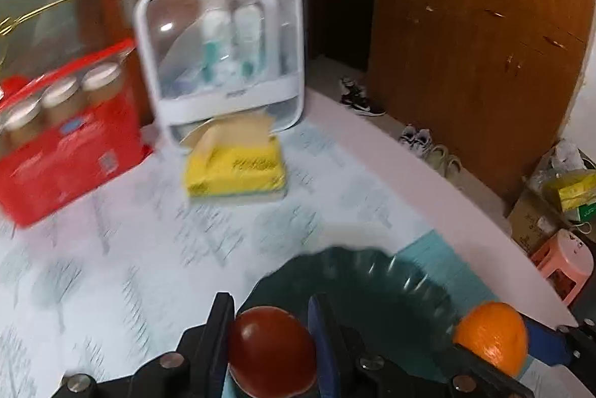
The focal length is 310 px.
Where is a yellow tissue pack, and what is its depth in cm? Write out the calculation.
Location: (236, 156)
Edges: (187, 159), (281, 155)
Size in pixels = sqrt((281 - 187)^2 + (159 - 155)^2) = 94 px
Actual size ≈ 13.2 cm
Distance from the camera = focal length * actual size / size in pixels = 310 * 13.2 / 94 = 43.5 cm
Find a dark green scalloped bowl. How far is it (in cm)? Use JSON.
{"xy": [404, 316], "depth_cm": 30.0}
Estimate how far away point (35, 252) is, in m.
0.391
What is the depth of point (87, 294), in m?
0.343
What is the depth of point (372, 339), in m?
0.289
